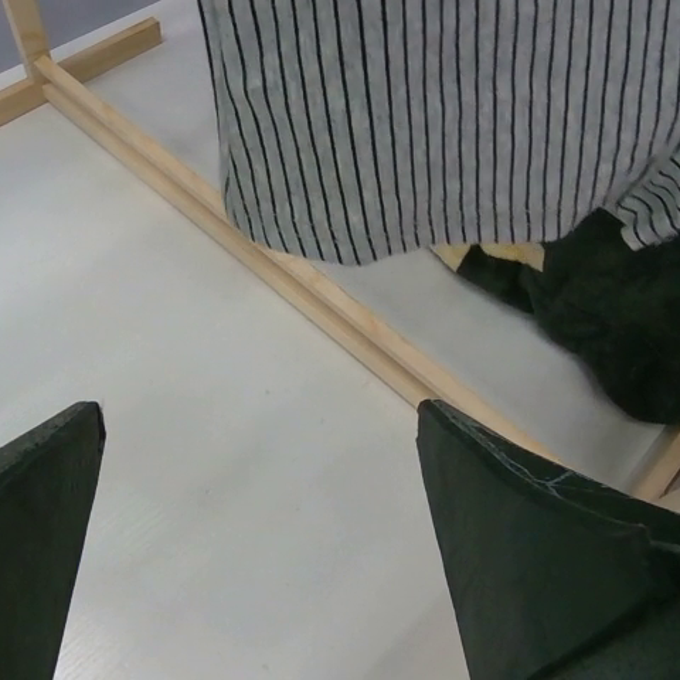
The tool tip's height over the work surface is 25 cm.
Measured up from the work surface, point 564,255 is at 8 cm.
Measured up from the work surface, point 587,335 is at 3 cm.
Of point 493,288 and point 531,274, point 493,288 is lower.
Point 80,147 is 0 cm above the work surface.
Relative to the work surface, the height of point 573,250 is 8 cm.
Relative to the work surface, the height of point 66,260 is 0 cm.
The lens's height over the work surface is 39 cm.
